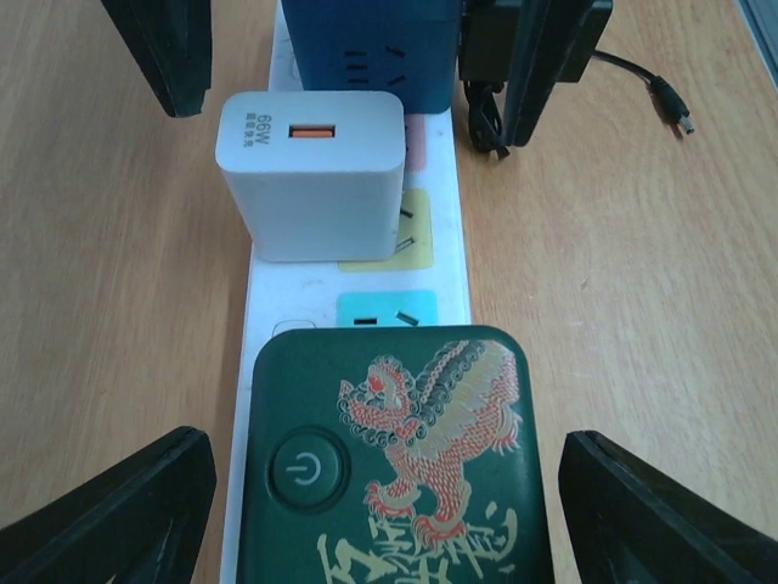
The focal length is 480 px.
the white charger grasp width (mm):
47
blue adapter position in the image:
(371, 49)
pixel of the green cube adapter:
(389, 475)
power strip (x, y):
(452, 231)
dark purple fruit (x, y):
not in view
